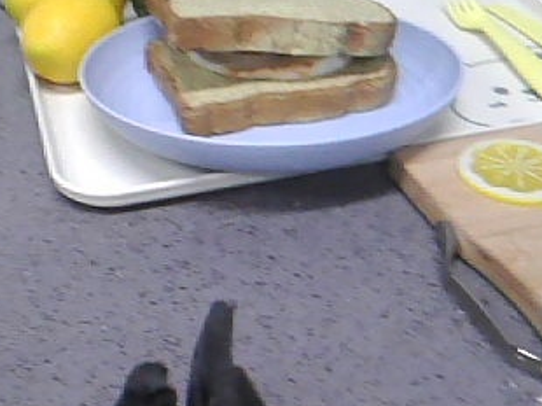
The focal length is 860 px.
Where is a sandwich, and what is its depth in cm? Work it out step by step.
Position in the image: (243, 56)
Edges: (147, 59), (392, 59)
Span in pixels = 392 − 147 = 245 px
True span ≈ 15.0 cm
Depth = focal length × true span / span in pixels = 860 × 15.0 / 245 = 52.7 cm
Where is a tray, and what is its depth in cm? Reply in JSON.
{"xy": [100, 170], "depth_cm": 48.5}
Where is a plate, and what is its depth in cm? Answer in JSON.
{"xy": [119, 86], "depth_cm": 53.8}
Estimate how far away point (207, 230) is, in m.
0.442
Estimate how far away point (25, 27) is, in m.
0.555
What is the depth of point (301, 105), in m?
0.485
